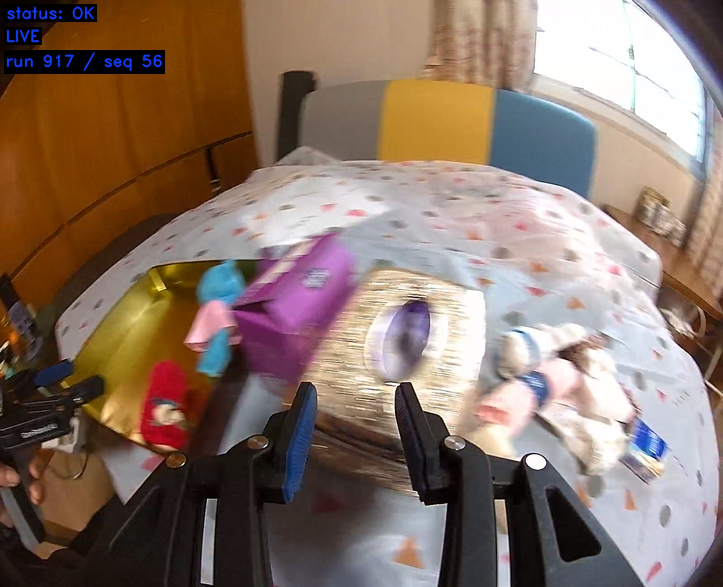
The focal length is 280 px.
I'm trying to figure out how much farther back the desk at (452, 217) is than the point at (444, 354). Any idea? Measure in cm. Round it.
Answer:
about 41 cm
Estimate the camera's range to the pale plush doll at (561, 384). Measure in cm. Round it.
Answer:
about 22 cm
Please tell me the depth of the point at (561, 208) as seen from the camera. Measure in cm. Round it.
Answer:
about 50 cm
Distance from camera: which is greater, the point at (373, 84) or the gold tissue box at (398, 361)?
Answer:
the point at (373, 84)
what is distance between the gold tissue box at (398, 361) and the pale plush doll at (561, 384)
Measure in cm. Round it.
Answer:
about 19 cm
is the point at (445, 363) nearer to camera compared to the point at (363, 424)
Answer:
no
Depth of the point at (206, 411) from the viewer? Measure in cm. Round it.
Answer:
about 21 cm
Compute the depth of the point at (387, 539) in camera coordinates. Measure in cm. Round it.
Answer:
about 17 cm
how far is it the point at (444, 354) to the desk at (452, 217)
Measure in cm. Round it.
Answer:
about 51 cm
